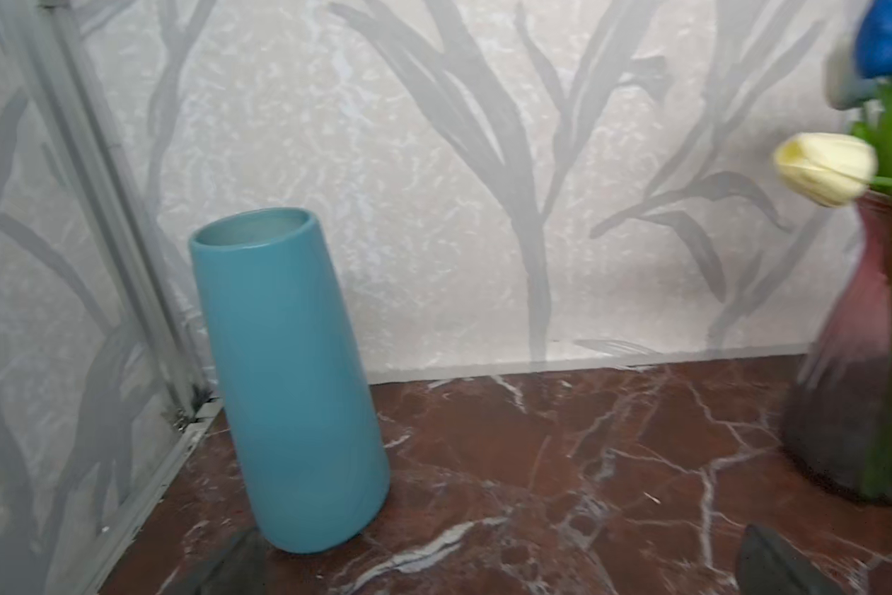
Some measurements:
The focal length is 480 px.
Panning which way, left or right, would carry the red vase seen at (878, 381) out of view before it ever reaches the centre? Left.
In a left-right flipped copy of this picture, which side would the red vase seen at (878, 381) be on relative to the teal vase seen at (284, 343), right or left? Left.
Does the left side of the frame lie nearer to the teal vase seen at (284, 343) than the right side does? Yes.
